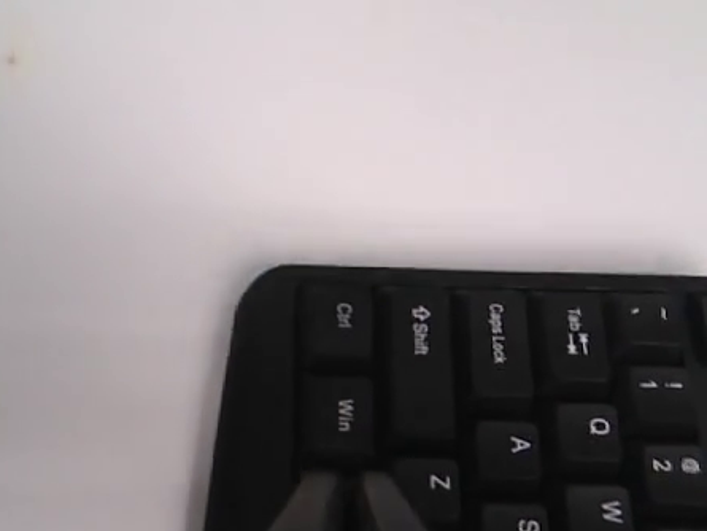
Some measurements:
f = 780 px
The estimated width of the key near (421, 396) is 15 mm.
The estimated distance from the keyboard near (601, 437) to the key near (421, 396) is 42 mm.
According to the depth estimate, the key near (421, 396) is 182 mm from the camera.
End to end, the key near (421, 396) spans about 39 mm.
